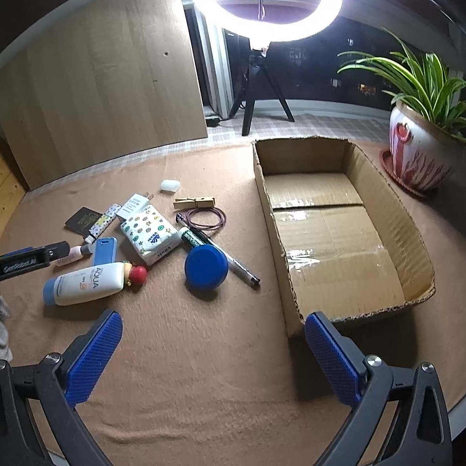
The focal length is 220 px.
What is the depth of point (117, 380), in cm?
19.5
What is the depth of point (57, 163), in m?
0.45
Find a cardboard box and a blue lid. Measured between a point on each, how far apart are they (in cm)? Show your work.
Cardboard box: at (351, 256), depth ≈ 22.7 cm
Blue lid: at (206, 262), depth ≈ 23.4 cm
Offset in the image plane ≈ 17.3 cm
Depth offset = 23.4 - 22.7 = 0.7 cm
Total distance = sqrt(offset in the image plane^2 + depth offset^2) = sqrt(17.3^2 + 0.7^2) = 17.3 cm
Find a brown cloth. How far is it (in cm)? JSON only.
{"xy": [204, 381], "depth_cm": 18.8}
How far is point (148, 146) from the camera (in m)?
0.45
